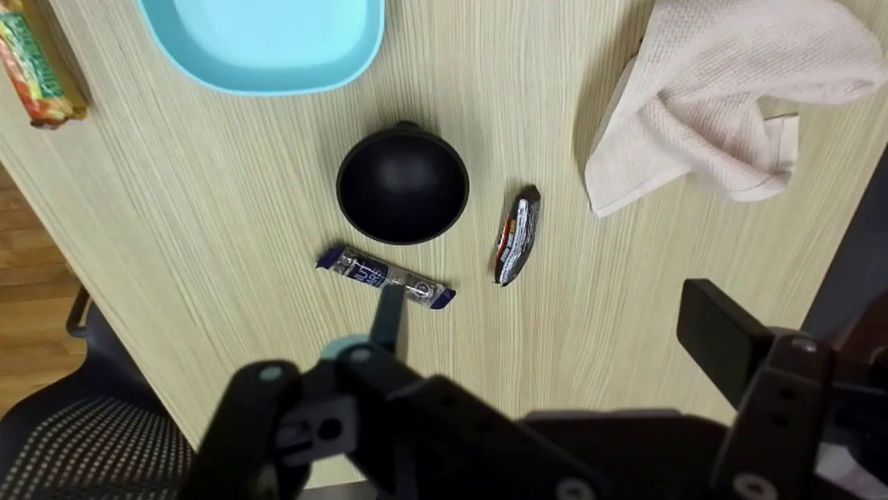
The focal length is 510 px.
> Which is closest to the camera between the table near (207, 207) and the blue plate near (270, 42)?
blue plate
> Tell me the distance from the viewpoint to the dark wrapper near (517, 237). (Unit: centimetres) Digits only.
55.6
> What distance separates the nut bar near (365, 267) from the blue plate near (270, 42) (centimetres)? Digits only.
24.4
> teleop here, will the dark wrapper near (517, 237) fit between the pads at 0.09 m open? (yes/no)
Yes.
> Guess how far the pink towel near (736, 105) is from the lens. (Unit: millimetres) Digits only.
496
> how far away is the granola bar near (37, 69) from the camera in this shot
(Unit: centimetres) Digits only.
40.7
